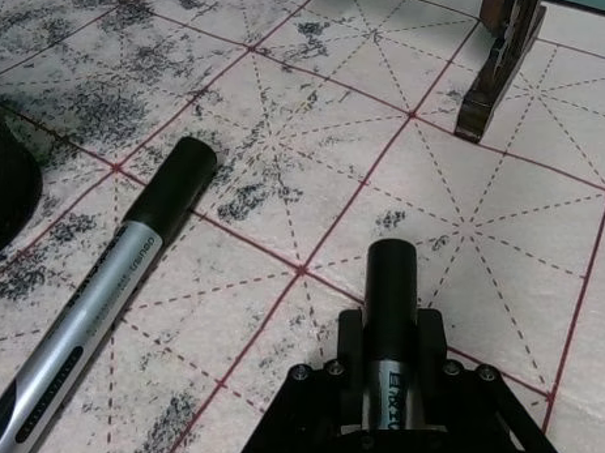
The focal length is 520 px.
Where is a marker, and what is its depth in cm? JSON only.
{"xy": [9, 431], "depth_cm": 14.6}
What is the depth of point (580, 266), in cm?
20.0
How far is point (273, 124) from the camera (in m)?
0.25
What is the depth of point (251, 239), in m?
0.20
